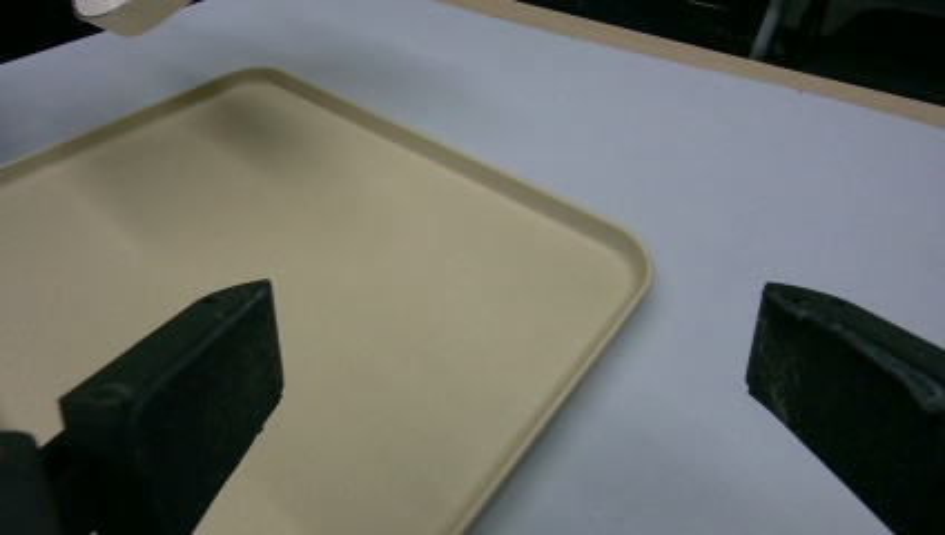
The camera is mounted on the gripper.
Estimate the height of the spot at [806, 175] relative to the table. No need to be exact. It's 0 cm up.
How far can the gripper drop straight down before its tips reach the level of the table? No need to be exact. I'd estimate 11 cm.
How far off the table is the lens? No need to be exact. It's 19 cm up.
